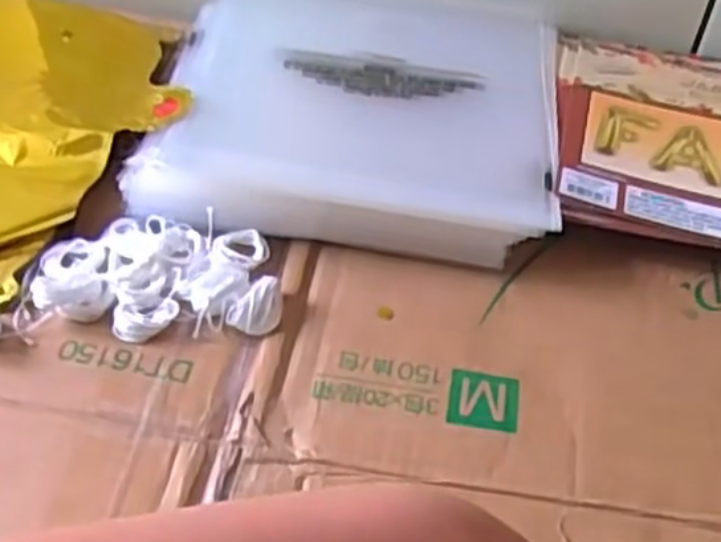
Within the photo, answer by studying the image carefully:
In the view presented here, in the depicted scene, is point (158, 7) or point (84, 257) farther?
point (158, 7)

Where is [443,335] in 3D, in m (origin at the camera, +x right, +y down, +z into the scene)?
(0.042, 0.033, 0.482)

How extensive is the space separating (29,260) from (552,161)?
287mm

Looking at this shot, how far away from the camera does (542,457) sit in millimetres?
431

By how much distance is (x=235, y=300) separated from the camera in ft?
1.564

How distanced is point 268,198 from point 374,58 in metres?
0.149

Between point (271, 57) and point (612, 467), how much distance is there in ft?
1.070

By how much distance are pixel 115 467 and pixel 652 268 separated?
0.990 feet

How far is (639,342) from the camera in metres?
0.482

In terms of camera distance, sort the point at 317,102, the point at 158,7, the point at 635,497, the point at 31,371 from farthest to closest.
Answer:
the point at 158,7 > the point at 317,102 > the point at 31,371 > the point at 635,497

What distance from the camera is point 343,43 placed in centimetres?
61.4

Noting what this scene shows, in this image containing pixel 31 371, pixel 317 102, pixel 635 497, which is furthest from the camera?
pixel 317 102

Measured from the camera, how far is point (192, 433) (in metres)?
0.435

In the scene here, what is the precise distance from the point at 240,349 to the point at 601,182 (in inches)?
8.64

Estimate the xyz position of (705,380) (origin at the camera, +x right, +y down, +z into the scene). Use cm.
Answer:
(17.3, 5.5, 46.7)

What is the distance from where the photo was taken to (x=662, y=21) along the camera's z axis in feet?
2.571

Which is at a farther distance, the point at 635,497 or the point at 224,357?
the point at 224,357

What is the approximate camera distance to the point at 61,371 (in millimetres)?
459

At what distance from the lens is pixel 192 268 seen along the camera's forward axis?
0.491 m

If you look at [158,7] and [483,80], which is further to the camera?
[158,7]

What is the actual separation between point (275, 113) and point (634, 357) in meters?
0.244

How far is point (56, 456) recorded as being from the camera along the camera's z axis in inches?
16.62

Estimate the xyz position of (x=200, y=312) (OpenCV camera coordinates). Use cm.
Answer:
(-7.9, 2.1, 47.4)
